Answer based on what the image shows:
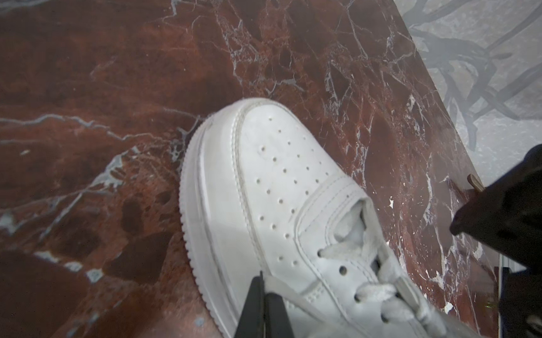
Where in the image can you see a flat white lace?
(284, 289)

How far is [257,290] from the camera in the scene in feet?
0.27

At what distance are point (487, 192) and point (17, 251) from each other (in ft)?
0.70

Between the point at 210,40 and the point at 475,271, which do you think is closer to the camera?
the point at 210,40

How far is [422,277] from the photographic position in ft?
0.89

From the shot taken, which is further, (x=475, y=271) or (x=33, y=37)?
(x=475, y=271)

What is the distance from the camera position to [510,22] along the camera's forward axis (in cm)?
45.6

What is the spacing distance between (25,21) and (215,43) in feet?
0.36

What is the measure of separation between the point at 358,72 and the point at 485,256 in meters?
0.43

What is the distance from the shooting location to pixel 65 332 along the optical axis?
0.293 feet

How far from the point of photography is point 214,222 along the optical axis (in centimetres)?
10.9

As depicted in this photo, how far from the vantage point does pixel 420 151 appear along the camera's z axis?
14.37 inches

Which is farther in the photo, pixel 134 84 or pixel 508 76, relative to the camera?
pixel 508 76

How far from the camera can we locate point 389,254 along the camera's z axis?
10.7cm

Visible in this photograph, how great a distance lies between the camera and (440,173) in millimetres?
395

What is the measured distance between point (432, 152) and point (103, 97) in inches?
18.89

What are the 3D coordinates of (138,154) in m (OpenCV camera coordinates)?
(-0.078, -0.008, 0.121)

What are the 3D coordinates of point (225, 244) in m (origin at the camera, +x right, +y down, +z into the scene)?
(-0.023, 0.036, 0.108)
